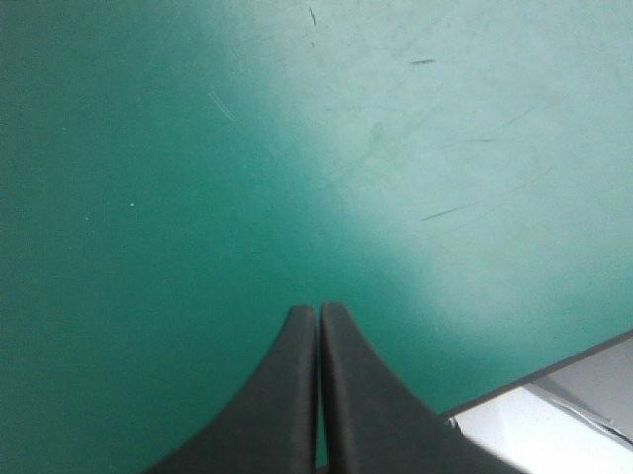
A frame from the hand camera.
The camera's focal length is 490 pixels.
Prompt: Is the spot at pixel 494,384 or the spot at pixel 82,188 the nearer one?
Response: the spot at pixel 494,384

Prompt: Report the depth value at the spot at pixel 53,248.
Response: 21.5 centimeters

Prompt: Camera distance of the spot at pixel 523,182?
Response: 18.9 centimeters

Prompt: Check whether the spot at pixel 16,200 lies at a greater depth than the spot at pixel 426,362. Return a boolean.
Response: true

Prompt: What distance separates the spot at pixel 461,85 from the camera?
Response: 19.5 centimeters

Prompt: I need the actual distance from the spot at pixel 53,248 to the spot at pixel 426,362, not the on-screen one.
Response: 16.4 centimeters

Prompt: how far is it the spot at pixel 523,182 to the spot at pixel 461,85
Response: 4.5 centimeters

